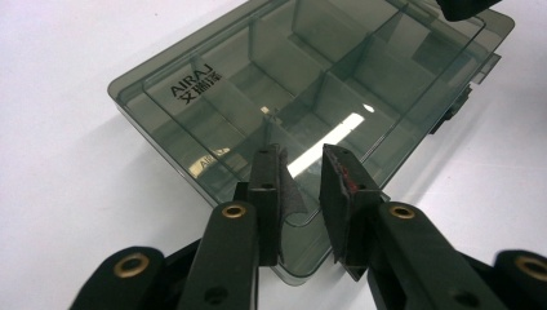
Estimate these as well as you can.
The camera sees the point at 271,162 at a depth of 9.5 cm.
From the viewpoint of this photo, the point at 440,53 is 20.6 cm away.
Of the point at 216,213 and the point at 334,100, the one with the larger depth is the point at 334,100.
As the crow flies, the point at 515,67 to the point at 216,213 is 29.8 cm.
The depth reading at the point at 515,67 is 24.3 cm.
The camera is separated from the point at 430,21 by 20.0 cm.
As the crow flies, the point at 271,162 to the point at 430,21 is 18.4 cm.
